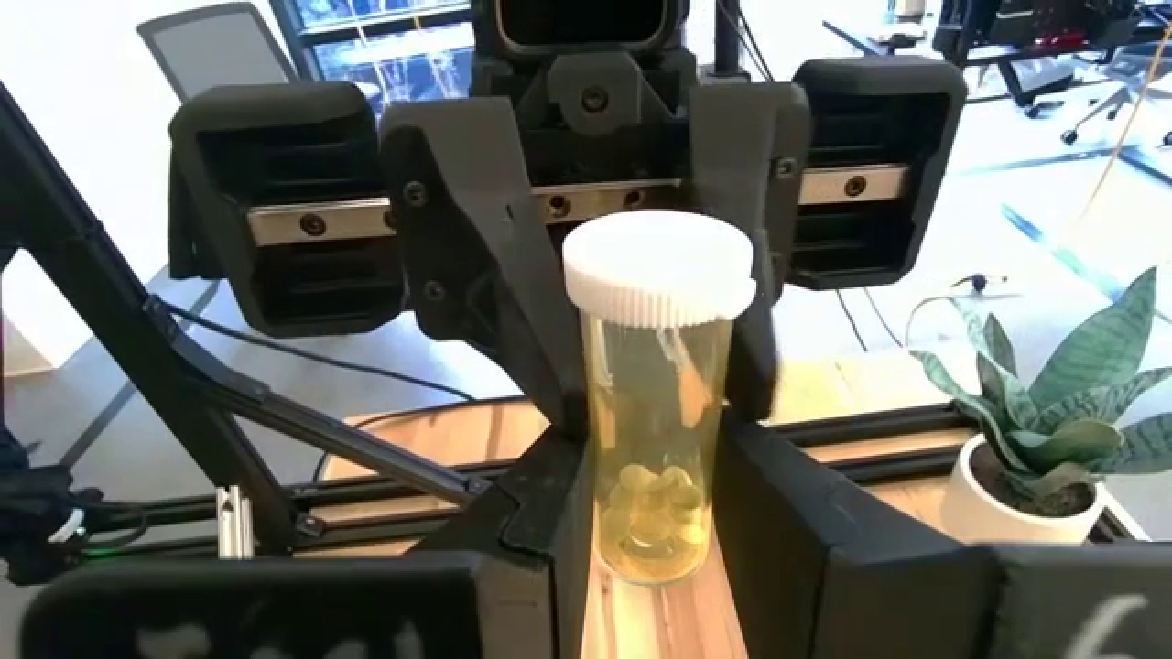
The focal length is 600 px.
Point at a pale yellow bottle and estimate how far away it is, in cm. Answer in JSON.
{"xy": [661, 286], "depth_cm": 7.7}
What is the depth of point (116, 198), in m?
2.69
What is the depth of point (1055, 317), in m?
1.98
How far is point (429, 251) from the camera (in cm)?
14.0
